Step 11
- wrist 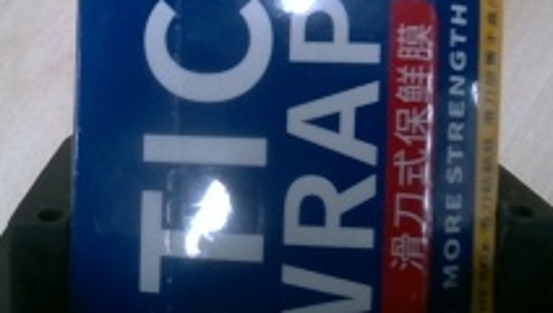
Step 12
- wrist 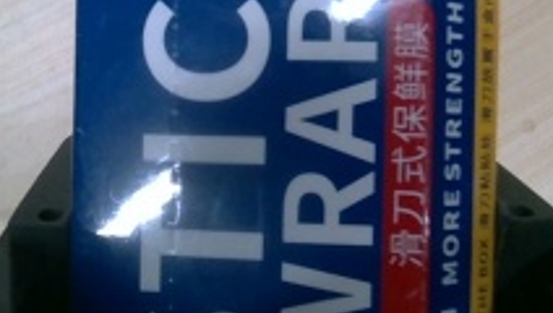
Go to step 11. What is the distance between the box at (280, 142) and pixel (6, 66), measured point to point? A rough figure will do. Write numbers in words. Thirteen centimetres
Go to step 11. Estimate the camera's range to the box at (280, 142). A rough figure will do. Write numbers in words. Six centimetres
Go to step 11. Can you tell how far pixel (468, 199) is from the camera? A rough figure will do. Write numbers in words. Six centimetres
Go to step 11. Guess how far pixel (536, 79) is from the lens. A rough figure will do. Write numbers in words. Nineteen centimetres
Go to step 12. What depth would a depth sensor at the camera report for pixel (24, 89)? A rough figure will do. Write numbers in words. Twenty-one centimetres
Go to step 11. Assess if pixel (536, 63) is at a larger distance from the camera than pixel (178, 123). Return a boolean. True
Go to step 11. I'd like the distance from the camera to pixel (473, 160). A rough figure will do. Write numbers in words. Six centimetres
